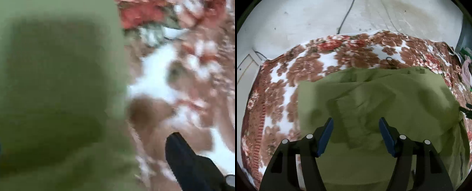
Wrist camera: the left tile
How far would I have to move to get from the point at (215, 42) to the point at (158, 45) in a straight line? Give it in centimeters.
9.5 centimeters

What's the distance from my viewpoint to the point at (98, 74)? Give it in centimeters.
20.6 centimeters

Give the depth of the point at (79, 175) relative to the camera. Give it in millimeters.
160 millimeters

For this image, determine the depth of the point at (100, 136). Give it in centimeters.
17.9 centimeters

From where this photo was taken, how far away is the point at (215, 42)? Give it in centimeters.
28.3 centimeters

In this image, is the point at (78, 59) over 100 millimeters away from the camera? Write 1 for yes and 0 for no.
1

